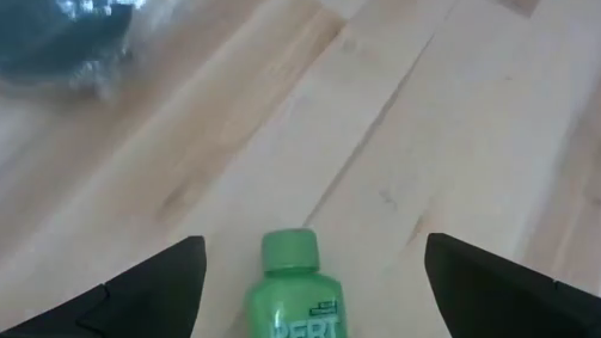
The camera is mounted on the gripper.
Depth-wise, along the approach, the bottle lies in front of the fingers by 0.020 m.
